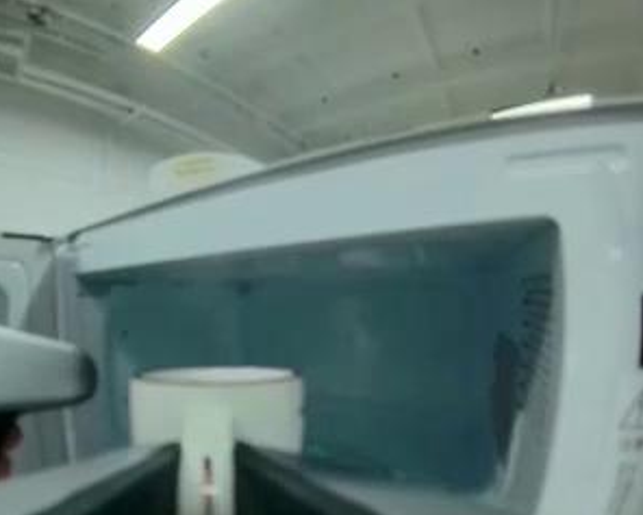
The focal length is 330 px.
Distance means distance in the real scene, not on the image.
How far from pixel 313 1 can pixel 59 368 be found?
3984mm

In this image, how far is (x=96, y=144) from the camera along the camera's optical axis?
2.828 meters

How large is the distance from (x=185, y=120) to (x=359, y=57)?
2.337 m

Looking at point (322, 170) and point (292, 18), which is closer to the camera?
point (322, 170)

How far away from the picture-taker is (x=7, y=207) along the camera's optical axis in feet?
6.466

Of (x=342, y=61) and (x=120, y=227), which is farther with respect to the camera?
(x=342, y=61)

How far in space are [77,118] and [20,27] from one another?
3.646 ft

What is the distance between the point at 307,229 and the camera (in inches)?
5.66

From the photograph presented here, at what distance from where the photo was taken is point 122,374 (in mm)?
244

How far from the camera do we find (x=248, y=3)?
2900 millimetres

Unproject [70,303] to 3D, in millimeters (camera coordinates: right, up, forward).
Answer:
(-190, -33, 199)

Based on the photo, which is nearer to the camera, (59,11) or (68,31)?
(59,11)

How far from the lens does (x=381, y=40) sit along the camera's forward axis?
376.5 centimetres

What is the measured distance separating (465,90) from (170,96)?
4.057 m

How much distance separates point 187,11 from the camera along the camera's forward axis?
1.843 m

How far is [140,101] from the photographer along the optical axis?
3102 mm

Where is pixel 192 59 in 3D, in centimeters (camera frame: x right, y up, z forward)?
(-140.8, 247.7, 350.5)

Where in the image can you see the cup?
[218, 403]
